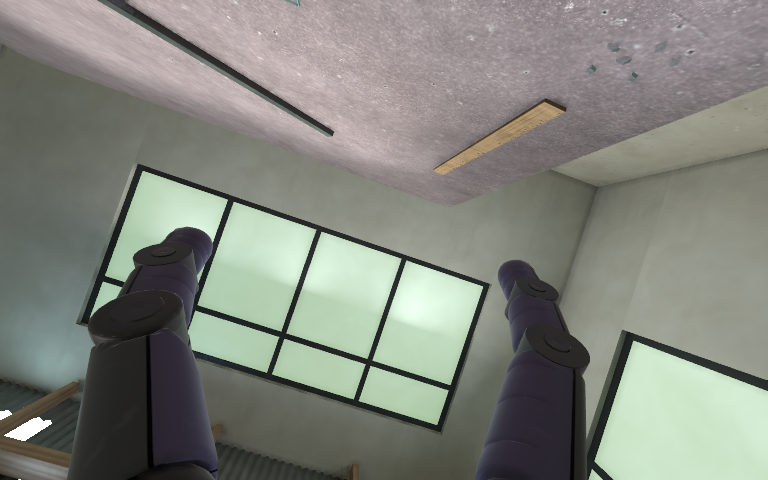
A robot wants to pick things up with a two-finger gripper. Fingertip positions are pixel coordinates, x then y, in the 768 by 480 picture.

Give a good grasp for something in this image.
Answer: [[496, 119], [533, 134]]

